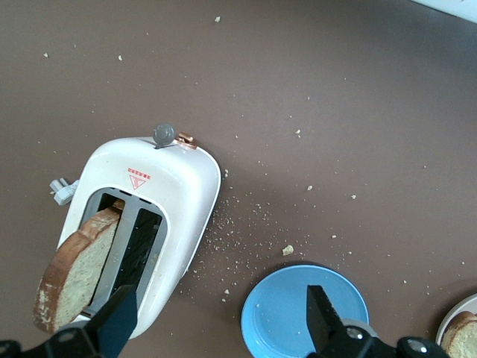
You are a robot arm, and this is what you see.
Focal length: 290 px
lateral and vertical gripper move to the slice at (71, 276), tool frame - left by 13.4 cm, then down by 2.5 cm
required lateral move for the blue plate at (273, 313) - right
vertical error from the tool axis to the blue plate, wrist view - down by 17.9 cm
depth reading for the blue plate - 47.1 cm
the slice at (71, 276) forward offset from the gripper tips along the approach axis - 7.8 cm
